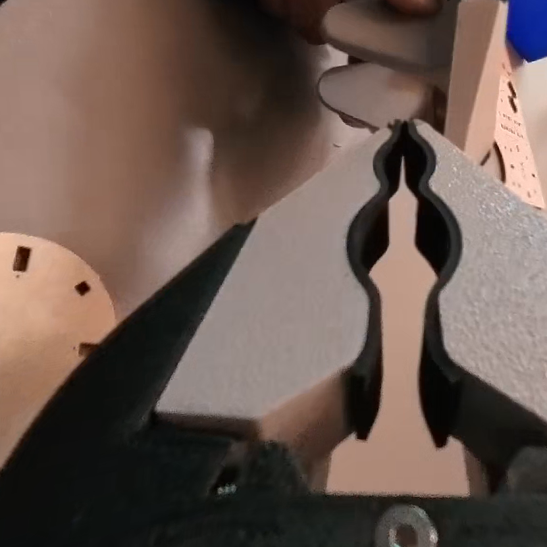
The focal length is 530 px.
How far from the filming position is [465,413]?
72mm

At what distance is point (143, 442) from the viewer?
0.236 ft

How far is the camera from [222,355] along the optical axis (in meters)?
0.079

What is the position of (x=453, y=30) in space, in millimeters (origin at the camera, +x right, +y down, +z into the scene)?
(56, -78, 151)

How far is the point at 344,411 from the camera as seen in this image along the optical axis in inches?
2.97

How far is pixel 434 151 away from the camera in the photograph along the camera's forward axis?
10.8 centimetres

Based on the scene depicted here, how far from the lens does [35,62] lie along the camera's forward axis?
16.4 centimetres

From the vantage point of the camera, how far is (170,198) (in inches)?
7.30

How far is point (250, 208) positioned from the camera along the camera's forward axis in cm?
20.7

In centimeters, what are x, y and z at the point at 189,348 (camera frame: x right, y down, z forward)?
(-1.0, 0.9, 8.1)

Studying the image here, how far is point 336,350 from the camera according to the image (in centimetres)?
7.6
